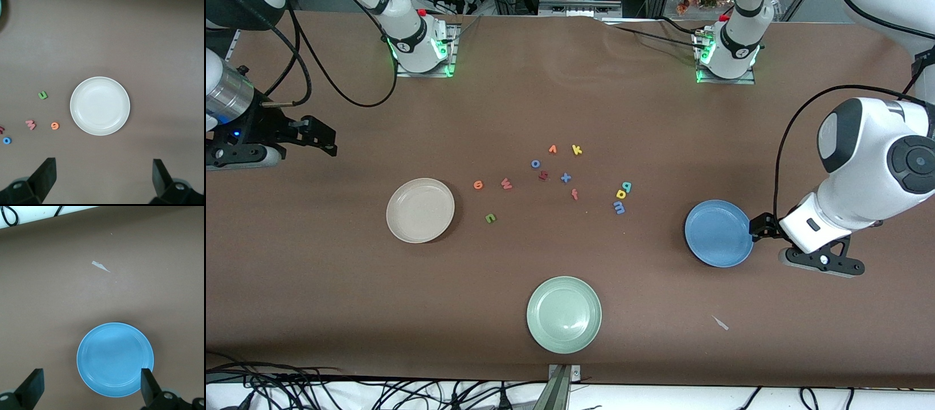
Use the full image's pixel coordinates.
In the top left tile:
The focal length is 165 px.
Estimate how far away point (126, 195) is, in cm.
62.0
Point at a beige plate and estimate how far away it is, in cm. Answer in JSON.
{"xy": [99, 105], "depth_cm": 56.4}
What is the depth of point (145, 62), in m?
0.549
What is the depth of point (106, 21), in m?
0.530
